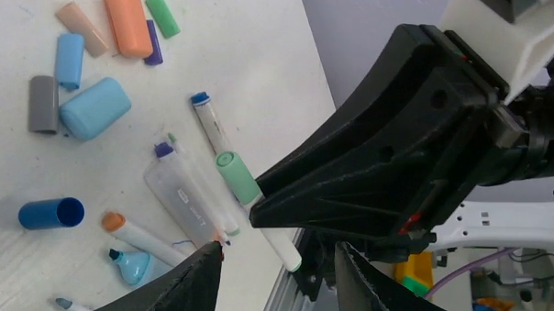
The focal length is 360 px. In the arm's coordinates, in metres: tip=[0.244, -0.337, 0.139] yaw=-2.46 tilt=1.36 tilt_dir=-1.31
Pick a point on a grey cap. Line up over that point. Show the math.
Grey cap: pixel (43, 95)
Where the gripper would land: (83, 254)
Error right in the image ≈ -0.042 m
Error up in the image ≈ 0.080 m
Image right, in the arm's axes = (cos(yaw), sin(yaw)) = (cos(-2.46), sin(-2.46)) = (-0.777, -0.630)
Image up, in the arm's axes = (-sin(yaw), cos(yaw)) = (0.630, -0.777)
Move = error right * image right + error up * image up = -0.042 * (-0.777, -0.630) + 0.080 * (0.630, -0.777) = (0.083, -0.036) m
New position = tip + move = (0.244, -0.337) + (0.083, -0.036) = (0.327, -0.373) m
Length of the move = sqrt(0.083^2 + (-0.036)^2) = 0.090 m
Lined up to begin with (within 0.02 m)? 0.090 >= 0.02, so no
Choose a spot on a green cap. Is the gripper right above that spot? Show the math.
Green cap: pixel (231, 166)
Where the gripper would land: (83, 254)
Error right in the image ≈ -0.004 m
Error up in the image ≈ 0.037 m
Image right, in the arm's axes = (cos(yaw), sin(yaw)) = (cos(-2.46), sin(-2.46)) = (-0.777, -0.630)
Image up, in the arm's axes = (-sin(yaw), cos(yaw)) = (0.630, -0.777)
Move = error right * image right + error up * image up = -0.004 * (-0.777, -0.630) + 0.037 * (0.630, -0.777) = (0.026, -0.026) m
New position = tip + move = (0.244, -0.337) + (0.026, -0.026) = (0.270, -0.363) m
Length of the move = sqrt(0.026^2 + (-0.026)^2) = 0.037 m
Lined up (within 0.02 m)? 0.037 >= 0.02, so no
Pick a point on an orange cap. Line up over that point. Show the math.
Orange cap: pixel (123, 4)
Where the gripper would land: (83, 254)
Error right in the image ≈ -0.012 m (measured in the arm's xy plane; from this camera angle, the point appears right of the landing spot)
Error up in the image ≈ 0.159 m
Image right, in the arm's axes = (cos(yaw), sin(yaw)) = (cos(-2.46), sin(-2.46)) = (-0.777, -0.630)
Image up, in the arm's axes = (-sin(yaw), cos(yaw)) = (0.630, -0.777)
Move = error right * image right + error up * image up = -0.012 * (-0.777, -0.630) + 0.159 * (0.630, -0.777) = (0.109, -0.116) m
New position = tip + move = (0.244, -0.337) + (0.109, -0.116) = (0.353, -0.453) m
Length of the move = sqrt(0.109^2 + (-0.116)^2) = 0.159 m
Lined up to begin with (within 0.02 m)? 0.159 >= 0.02, so no
